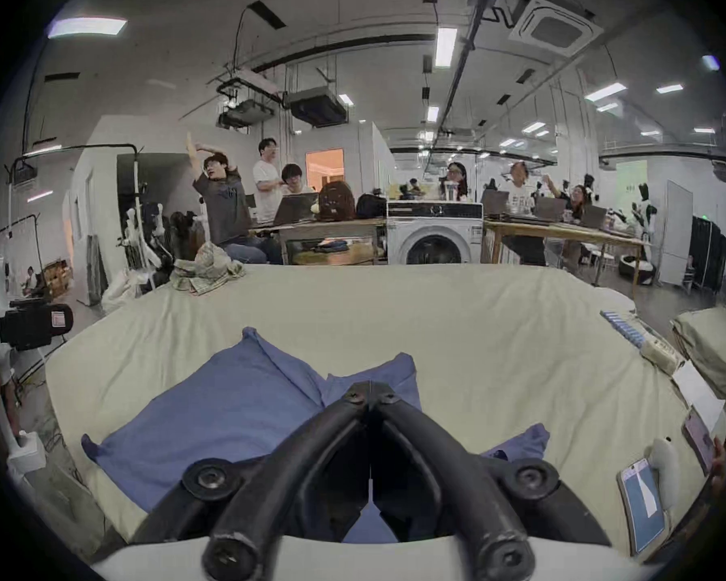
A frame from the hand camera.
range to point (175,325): 53.9 cm
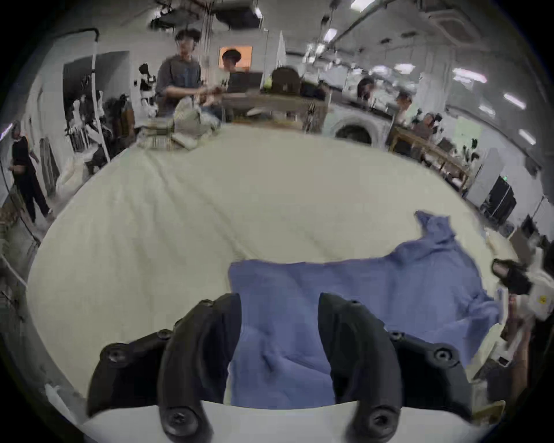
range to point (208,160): 32.0 cm
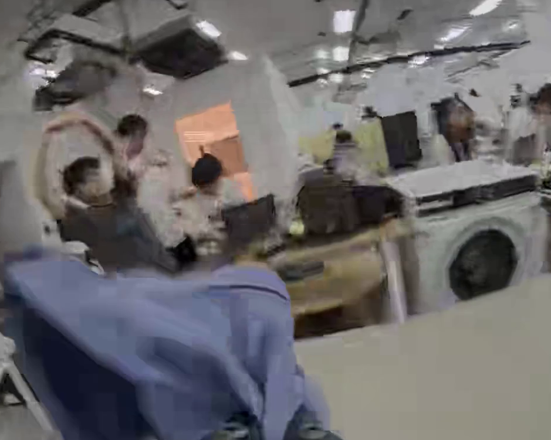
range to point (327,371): 59.3 cm
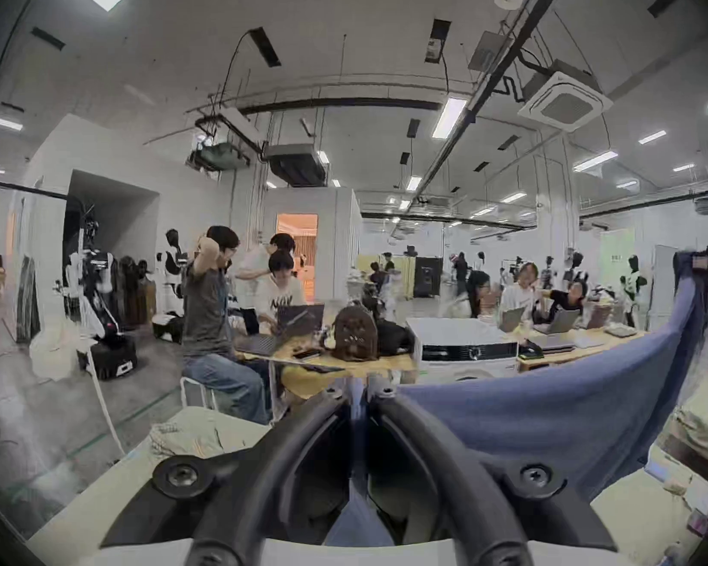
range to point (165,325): 265.6 cm
